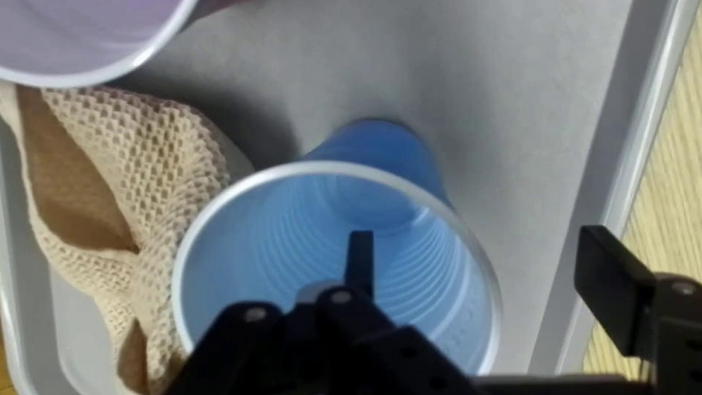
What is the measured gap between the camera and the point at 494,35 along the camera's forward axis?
0.229 metres

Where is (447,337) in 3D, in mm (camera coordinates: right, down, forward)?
(32, 46, 174)

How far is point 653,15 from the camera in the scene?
209 millimetres

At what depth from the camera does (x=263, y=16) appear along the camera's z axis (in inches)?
9.49

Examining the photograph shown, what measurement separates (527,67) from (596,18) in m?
0.033

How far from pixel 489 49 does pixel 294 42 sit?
0.086 meters

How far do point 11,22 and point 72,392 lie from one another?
253mm

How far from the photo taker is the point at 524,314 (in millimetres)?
273

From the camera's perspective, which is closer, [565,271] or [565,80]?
[565,80]

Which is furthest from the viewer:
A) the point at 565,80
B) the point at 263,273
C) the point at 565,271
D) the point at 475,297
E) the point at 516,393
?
the point at 565,271

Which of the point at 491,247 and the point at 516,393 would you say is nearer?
the point at 516,393

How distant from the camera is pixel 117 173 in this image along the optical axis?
24.0cm

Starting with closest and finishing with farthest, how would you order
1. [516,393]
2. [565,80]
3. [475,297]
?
[516,393] < [475,297] < [565,80]

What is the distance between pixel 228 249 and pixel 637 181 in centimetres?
17.3

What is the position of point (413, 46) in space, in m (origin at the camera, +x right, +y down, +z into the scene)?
(0.027, -0.067, 0.236)

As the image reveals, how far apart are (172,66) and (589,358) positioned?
25.6 centimetres

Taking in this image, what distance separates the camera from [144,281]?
22.1cm

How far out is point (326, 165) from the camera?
0.133m

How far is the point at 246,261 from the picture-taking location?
187 mm

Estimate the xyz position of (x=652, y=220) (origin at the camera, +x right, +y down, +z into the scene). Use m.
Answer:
(0.144, 0.011, 0.250)

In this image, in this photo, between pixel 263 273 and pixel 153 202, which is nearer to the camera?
pixel 263 273

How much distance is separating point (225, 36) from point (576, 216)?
182mm

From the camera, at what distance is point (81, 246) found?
245 millimetres
